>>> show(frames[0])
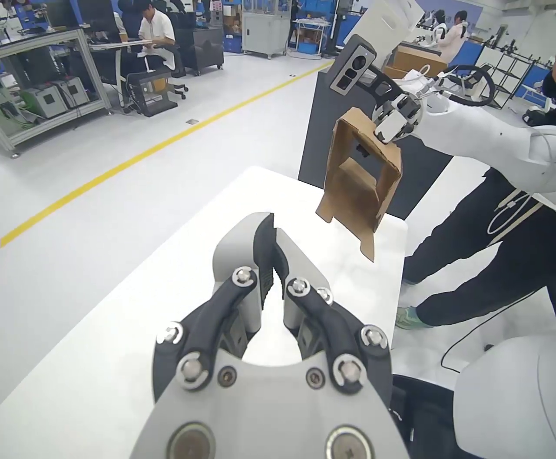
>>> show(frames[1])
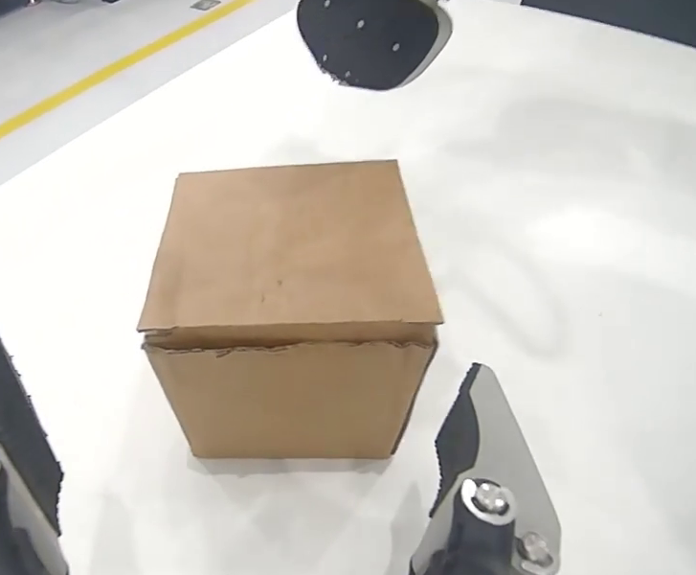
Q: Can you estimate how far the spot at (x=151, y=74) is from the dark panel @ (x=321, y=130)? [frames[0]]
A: about 2.44 m
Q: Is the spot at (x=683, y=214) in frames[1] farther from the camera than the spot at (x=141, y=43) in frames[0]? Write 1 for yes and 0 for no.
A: 0
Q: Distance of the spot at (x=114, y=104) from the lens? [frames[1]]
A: about 1.68 m
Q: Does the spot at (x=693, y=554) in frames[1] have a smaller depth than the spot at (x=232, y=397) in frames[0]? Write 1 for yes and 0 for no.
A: 0
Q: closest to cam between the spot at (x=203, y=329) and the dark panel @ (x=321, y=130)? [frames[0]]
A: the spot at (x=203, y=329)
